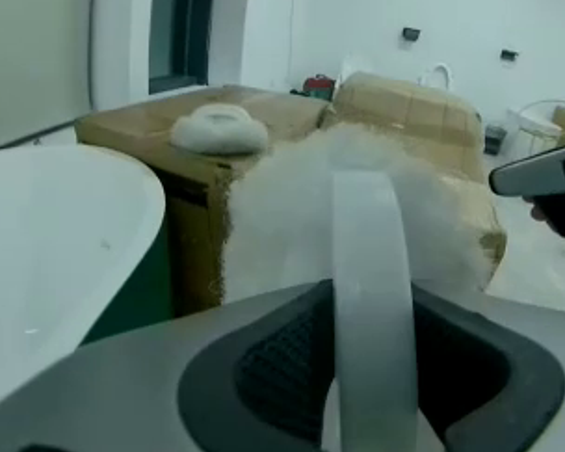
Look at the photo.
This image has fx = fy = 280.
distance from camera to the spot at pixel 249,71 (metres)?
1.605 metres
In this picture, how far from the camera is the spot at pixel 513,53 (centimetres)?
180.9 centimetres
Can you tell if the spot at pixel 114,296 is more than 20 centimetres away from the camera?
yep
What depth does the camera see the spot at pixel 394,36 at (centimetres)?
214.9 centimetres
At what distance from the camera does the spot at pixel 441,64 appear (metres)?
2.156 metres
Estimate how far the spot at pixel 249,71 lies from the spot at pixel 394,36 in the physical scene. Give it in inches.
65.0 inches
